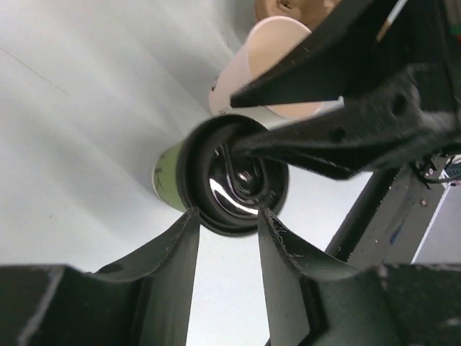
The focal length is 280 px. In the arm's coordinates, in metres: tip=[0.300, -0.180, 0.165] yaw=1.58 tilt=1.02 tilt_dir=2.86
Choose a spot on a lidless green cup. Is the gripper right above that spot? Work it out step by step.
Lidless green cup: at (197, 173)
Where the gripper would land: (209, 206)
Gap right in the picture ≈ -0.007 m
Gap up in the picture ≈ 0.021 m
Picture right, in the arm's axes = (cos(yaw), sin(yaw)) = (cos(1.58), sin(1.58)) = (-0.009, 1.000)
Picture up, in the arm's axes = (-sin(yaw), cos(yaw)) = (-1.000, -0.009)
Move = gap right × picture right + gap up × picture up = -0.007 × (-0.009, 1.000) + 0.021 × (-1.000, -0.009) = (-0.021, -0.007) m
Target = tip + move = (0.300, -0.180) + (-0.021, -0.007) = (0.279, -0.187) m
Length of the move = √((-0.021)² + (-0.007)²) = 0.022 m
Lined up (within 0.02 m)? 0.022 ≥ 0.02, so no
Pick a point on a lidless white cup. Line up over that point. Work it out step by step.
Lidless white cup: at (277, 34)
Where the gripper would land: (209, 206)
Gap right in the picture ≈ 0.075 m
Gap up in the picture ≈ 0.149 m
Picture right, in the arm's axes = (cos(yaw), sin(yaw)) = (cos(1.58), sin(1.58)) = (-0.009, 1.000)
Picture up, in the arm's axes = (-sin(yaw), cos(yaw)) = (-1.000, -0.009)
Move = gap right × picture right + gap up × picture up = 0.075 × (-0.009, 1.000) + 0.149 × (-1.000, -0.009) = (-0.150, 0.074) m
Target = tip + move = (0.300, -0.180) + (-0.150, 0.074) = (0.150, -0.106) m
Length of the move = √((-0.150)² + 0.074²) = 0.167 m
Lined up already (within 0.02 m)? 0.167 ≥ 0.02, so no
